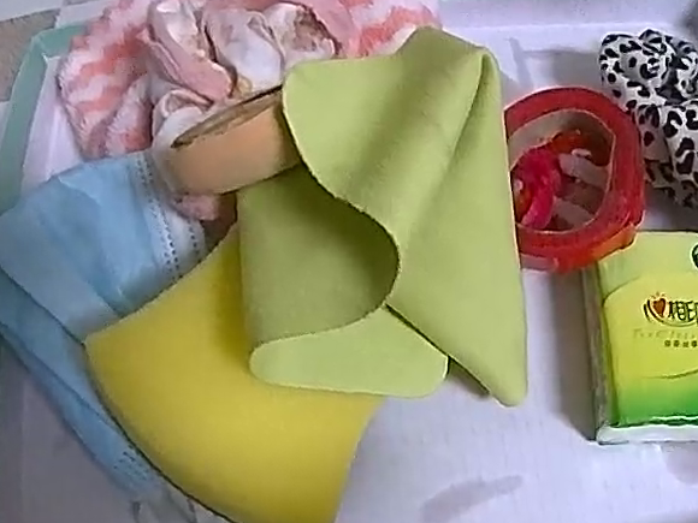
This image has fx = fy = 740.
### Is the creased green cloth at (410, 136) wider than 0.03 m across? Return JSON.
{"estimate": true}

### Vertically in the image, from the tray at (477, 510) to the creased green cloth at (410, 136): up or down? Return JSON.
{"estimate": "up"}

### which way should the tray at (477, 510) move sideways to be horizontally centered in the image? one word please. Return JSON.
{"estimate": "left"}

